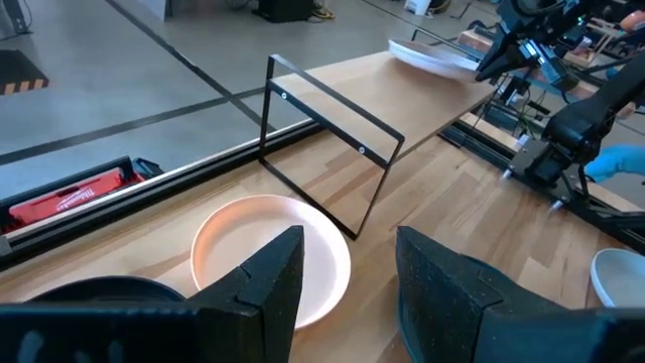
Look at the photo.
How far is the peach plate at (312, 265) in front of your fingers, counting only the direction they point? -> Roughly 25.5 centimetres.
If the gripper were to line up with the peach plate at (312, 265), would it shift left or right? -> That's left.
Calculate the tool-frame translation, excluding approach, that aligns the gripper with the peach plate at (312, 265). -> Move the gripper 2.6 centimetres left and 18.1 centimetres down.
